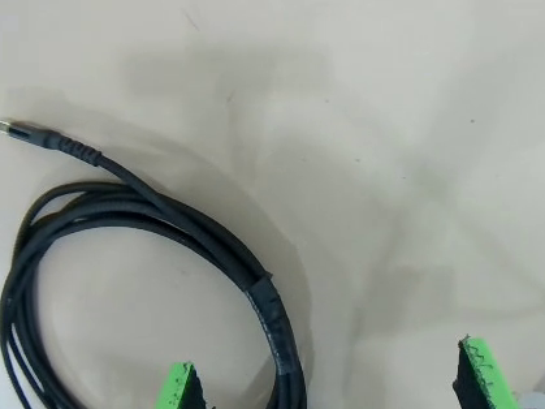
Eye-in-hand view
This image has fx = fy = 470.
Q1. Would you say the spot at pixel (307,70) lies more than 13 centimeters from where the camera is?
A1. Yes

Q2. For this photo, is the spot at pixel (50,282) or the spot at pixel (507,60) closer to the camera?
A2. spot at pixel (507,60)

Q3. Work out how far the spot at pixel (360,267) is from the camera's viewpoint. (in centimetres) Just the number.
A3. 19.5

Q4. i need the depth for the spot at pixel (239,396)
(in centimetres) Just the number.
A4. 21.7

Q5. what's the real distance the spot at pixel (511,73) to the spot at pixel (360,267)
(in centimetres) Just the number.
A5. 10.3

